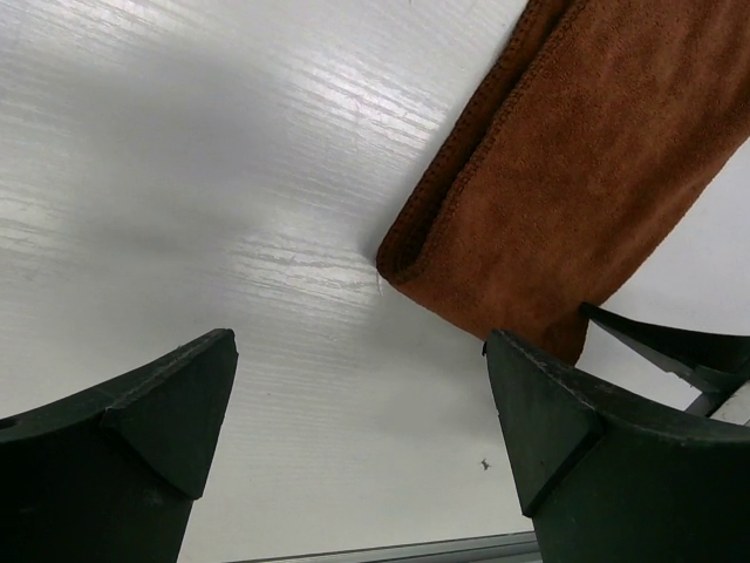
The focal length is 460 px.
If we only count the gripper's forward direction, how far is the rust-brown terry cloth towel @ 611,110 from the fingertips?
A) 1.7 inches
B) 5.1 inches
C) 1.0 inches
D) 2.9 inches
B) 5.1 inches

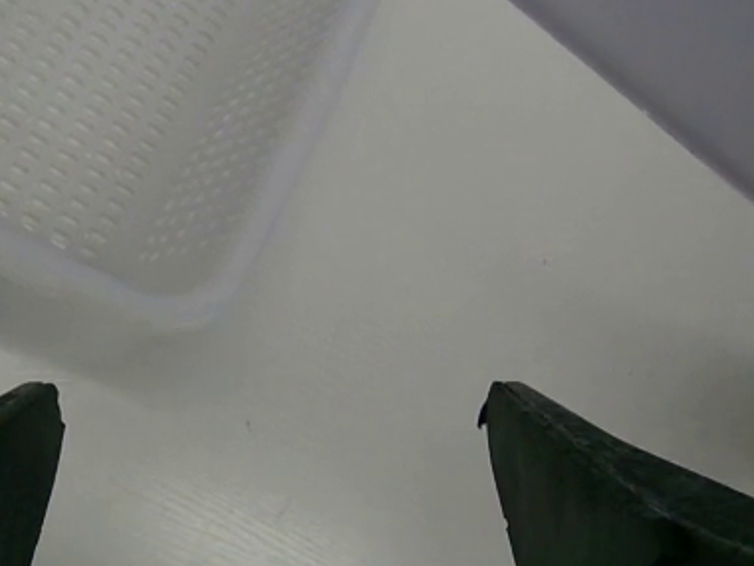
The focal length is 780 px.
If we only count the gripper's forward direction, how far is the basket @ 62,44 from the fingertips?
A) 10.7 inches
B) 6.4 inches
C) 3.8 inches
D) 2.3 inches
A) 10.7 inches

